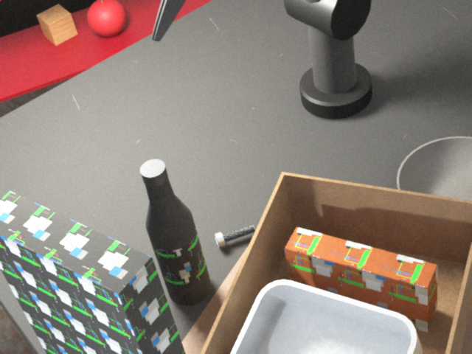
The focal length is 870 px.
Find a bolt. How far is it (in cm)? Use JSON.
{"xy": [232, 236], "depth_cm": 122.2}
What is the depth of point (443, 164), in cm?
125.9
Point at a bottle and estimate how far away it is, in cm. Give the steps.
Position in the image: (174, 238)
Edge pixels: (150, 239), (194, 225)
Apparent size = √((194 − 150)² + (239 − 225)²) = 46 px
Actual size ≈ 5.8 cm
Depth = focal length × actual size / apparent size = 870 × 5.8 / 46 = 109.7 cm
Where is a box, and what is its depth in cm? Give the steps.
Position in the image: (364, 274)
Edge pixels: (287, 243), (436, 300)
Apparent size = √((436 − 287)² + (300 − 243)²) = 160 px
Actual size ≈ 19.5 cm
Depth = focal length × actual size / apparent size = 870 × 19.5 / 160 = 106.0 cm
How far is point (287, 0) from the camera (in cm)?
129.1
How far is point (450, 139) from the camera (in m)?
1.25
